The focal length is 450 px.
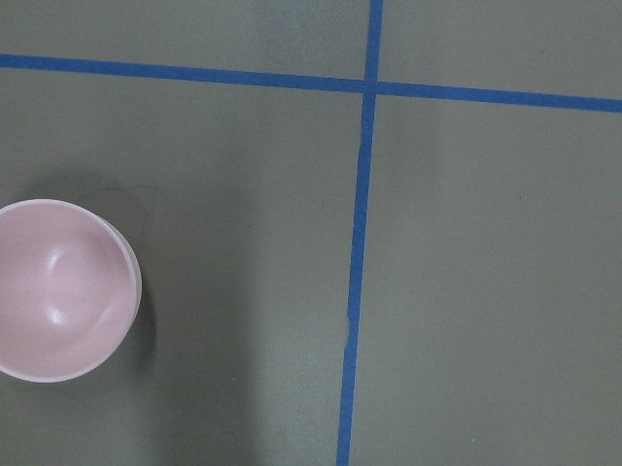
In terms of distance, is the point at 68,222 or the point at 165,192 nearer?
the point at 68,222

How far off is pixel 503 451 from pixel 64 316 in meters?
0.363

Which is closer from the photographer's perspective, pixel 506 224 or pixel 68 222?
pixel 68 222

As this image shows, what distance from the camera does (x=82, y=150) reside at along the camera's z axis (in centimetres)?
34.8

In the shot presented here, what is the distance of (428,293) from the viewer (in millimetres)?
356

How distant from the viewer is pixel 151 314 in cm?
35.4

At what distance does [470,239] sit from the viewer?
1.167 ft

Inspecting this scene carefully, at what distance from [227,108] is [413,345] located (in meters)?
0.237

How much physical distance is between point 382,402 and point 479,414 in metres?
0.079

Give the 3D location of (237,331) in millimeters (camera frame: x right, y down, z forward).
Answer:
(-58, 79, 354)

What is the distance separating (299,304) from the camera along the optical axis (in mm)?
355

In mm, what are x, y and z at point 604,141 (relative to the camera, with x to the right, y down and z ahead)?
(233, -72, 355)

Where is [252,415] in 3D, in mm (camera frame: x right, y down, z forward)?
(-47, 146, 356)

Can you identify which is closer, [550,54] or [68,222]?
[68,222]

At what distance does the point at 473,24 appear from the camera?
0.351m

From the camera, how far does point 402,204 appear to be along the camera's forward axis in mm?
354

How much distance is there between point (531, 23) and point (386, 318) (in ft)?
0.851

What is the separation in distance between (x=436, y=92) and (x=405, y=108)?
0.027 meters

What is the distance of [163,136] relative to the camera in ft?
1.144

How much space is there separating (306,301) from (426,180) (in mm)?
135

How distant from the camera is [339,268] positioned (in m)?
0.355
